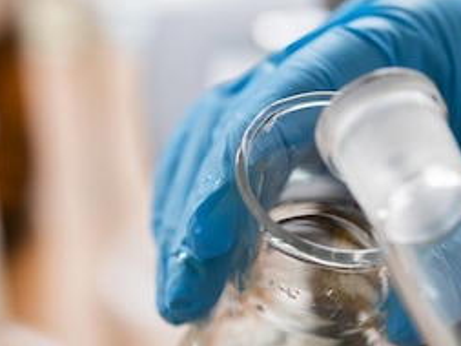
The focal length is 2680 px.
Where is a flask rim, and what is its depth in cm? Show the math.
Location: (276, 226)
Edges: (261, 110), (332, 266)
Span in the image = sqrt((332 - 261)^2 + (266 - 110)^2) = 171 px
Real span: about 4.3 cm
Distance from the camera = focal length * real span / span in the image = 2680 * 4.3 / 171 = 67.4 cm
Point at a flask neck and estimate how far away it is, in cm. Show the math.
Location: (316, 279)
Edges: (268, 230), (378, 328)
Span in the image = sqrt((378 - 268)^2 + (328 - 230)^2) = 147 px
Real span: about 3.8 cm
Distance from the camera = focal length * real span / span in the image = 2680 * 3.8 / 147 = 69.3 cm
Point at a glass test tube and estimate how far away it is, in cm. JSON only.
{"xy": [438, 223], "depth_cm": 63.8}
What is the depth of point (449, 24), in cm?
77.7
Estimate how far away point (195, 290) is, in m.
0.718
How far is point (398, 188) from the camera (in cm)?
63.4
